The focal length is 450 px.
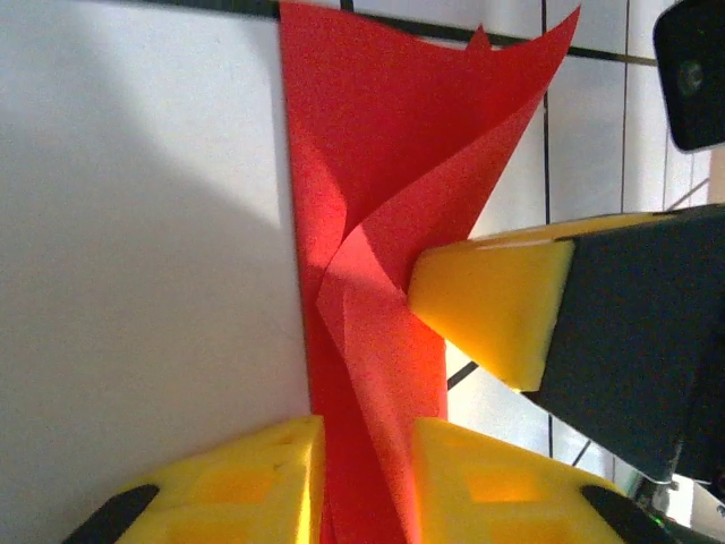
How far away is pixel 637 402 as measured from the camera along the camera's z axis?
91 mm

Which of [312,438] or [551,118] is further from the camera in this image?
[551,118]

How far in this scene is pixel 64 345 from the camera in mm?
64

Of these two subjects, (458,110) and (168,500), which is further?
(458,110)

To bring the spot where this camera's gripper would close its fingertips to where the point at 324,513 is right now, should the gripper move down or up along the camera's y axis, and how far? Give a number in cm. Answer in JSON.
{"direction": "down", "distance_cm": 2.1}

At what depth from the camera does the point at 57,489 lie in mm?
66

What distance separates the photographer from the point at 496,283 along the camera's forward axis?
0.10m

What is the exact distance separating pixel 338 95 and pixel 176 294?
5.2cm

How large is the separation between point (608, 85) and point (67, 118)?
231 millimetres

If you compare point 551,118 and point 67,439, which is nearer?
point 67,439

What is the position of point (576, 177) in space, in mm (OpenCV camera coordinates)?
(95, -43, 196)

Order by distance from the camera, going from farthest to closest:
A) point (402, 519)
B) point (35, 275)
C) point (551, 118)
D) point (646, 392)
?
point (551, 118)
point (402, 519)
point (646, 392)
point (35, 275)

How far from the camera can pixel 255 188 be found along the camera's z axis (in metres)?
0.08

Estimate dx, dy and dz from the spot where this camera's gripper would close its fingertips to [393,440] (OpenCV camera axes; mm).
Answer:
(7, 9, 23)

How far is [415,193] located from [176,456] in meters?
0.08

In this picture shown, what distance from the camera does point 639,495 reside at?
0.36m

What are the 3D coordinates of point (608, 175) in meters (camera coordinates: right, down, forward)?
(0.127, -0.051, 0.227)

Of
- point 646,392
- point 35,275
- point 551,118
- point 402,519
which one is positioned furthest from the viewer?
point 551,118

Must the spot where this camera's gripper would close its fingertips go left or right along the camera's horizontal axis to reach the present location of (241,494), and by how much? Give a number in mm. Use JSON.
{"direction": "left", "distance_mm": 21}

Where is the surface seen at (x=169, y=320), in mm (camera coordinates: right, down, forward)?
(-32, 8, 75)

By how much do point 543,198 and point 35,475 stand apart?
6.74 inches

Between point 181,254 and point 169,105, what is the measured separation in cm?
2.4

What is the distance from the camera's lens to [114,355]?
0.07 m

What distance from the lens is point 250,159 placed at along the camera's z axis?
0.271 feet

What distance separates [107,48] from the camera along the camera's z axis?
64 mm

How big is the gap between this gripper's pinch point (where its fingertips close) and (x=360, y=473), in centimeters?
2.2

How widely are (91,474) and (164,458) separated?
0.45 inches
